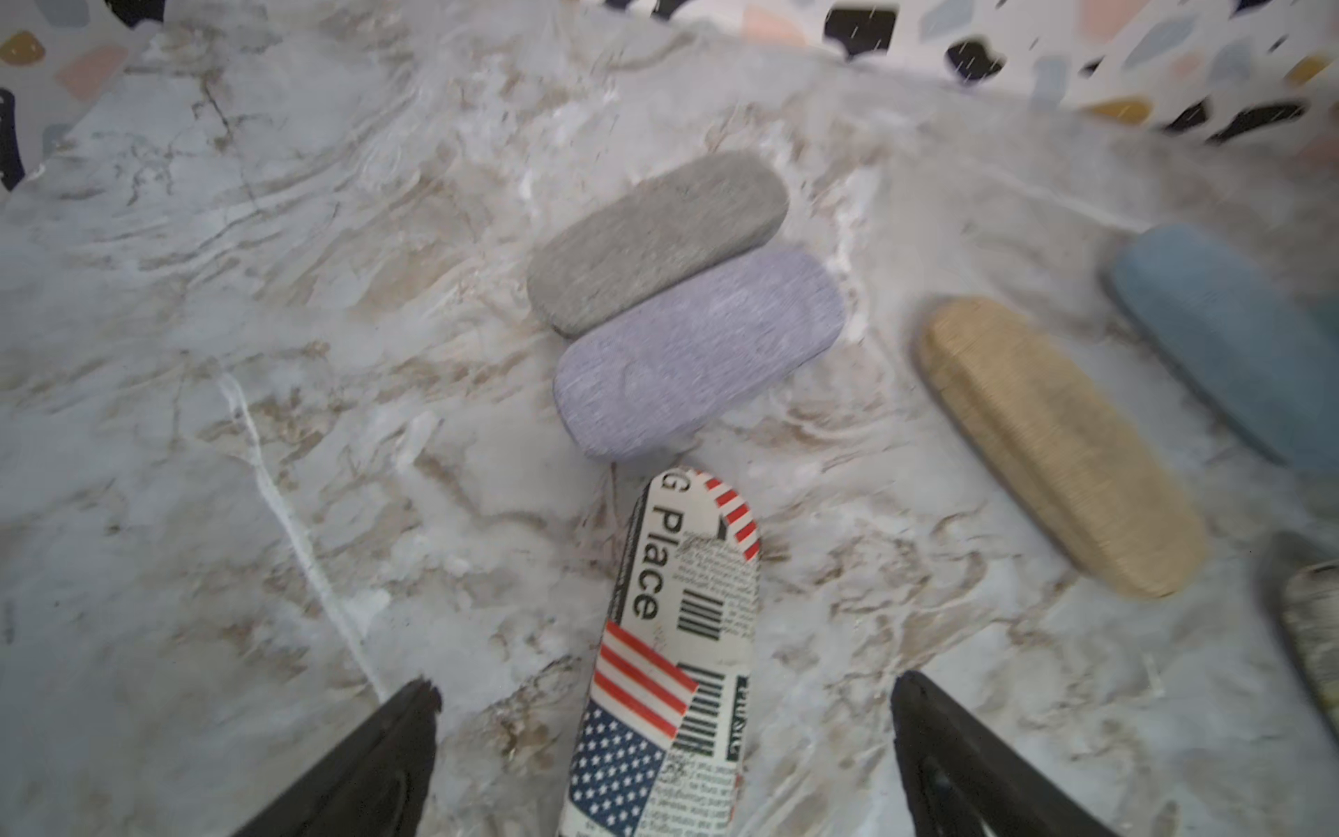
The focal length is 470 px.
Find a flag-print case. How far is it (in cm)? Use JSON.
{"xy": [653, 780], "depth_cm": 15.9}
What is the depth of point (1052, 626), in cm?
22.4
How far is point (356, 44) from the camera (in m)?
0.323
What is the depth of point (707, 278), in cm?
23.2
